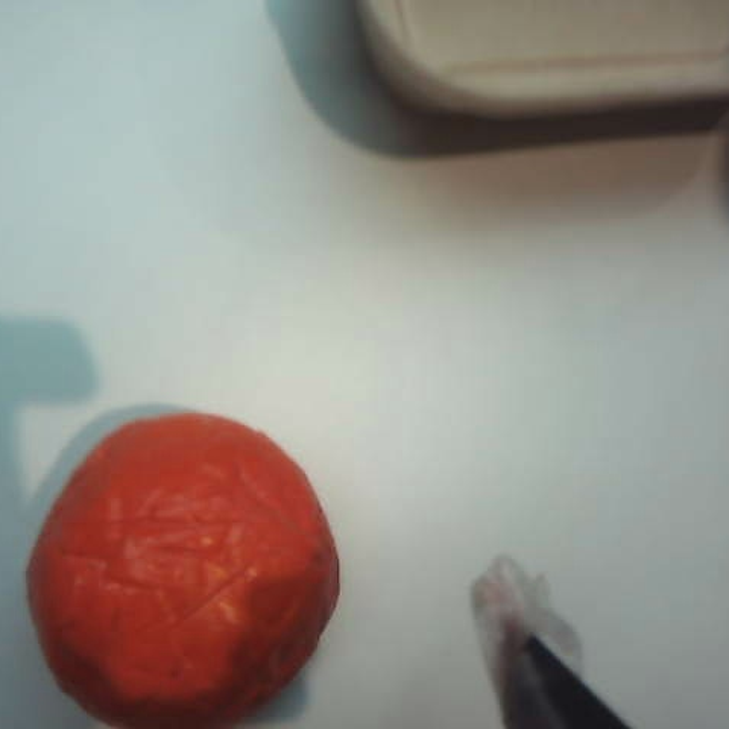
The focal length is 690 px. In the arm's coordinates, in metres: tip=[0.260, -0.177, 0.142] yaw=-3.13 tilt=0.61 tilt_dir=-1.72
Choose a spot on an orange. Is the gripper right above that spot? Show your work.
Orange: pixel (186, 570)
Going straight down, the gripper lands at: (222, 577)
Gap right in the picture: about -0.007 m
Gap up in the picture: about 0.002 m
Picture right, in the arm's axes = (cos(yaw), sin(yaw)) = (cos(-3.13), sin(-3.13)) = (-1.000, -0.012)
Picture up, in the arm's axes = (-sin(yaw), cos(yaw)) = (0.012, -1.000)
Move = gap right * picture right + gap up * picture up = -0.007 * (-1.000, -0.012) + 0.002 * (0.012, -1.000) = (0.007, -0.002) m
New position = tip + move = (0.260, -0.177) + (0.007, -0.002) = (0.267, -0.179) m
Distance to move = sqrt(0.007^2 + (-0.002)^2) = 0.007 m
Lined up (within 0.02 m)? 0.007 < 0.02, so yes
